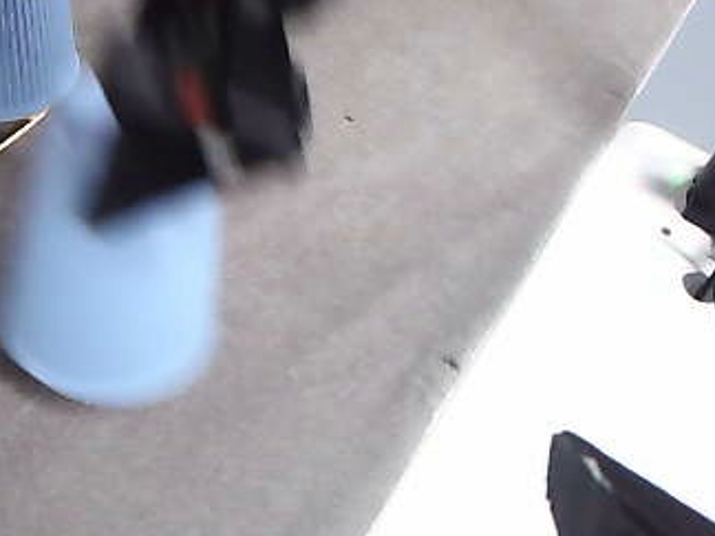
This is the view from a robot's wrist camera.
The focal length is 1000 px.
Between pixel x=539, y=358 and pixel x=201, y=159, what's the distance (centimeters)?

25.1 cm

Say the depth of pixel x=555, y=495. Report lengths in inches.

4.9 in

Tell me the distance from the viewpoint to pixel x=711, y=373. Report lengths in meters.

0.532 m

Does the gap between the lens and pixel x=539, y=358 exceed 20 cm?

yes

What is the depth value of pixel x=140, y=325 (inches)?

14.2 in

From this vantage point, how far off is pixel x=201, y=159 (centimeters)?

31.4 cm

